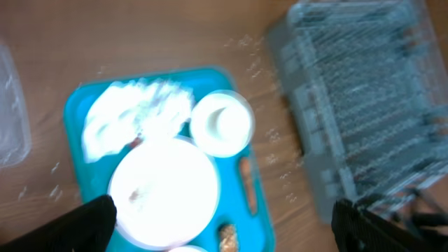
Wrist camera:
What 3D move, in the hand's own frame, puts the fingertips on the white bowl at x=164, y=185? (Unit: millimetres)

You'd move 107 millimeters to the left, 198 millimeters down and 242 millimeters forward.

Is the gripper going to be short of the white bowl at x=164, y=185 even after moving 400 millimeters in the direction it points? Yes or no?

no

